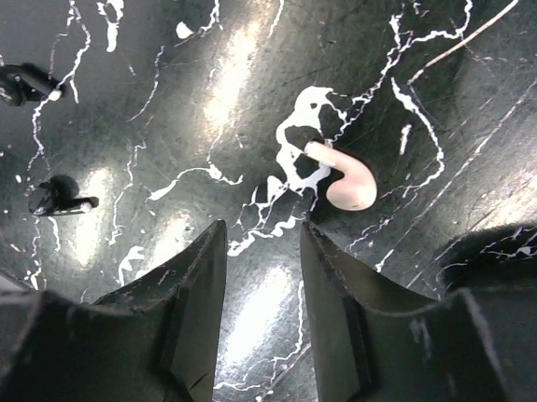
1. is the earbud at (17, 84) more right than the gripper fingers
no
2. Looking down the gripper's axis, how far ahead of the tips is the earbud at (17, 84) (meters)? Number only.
0.058
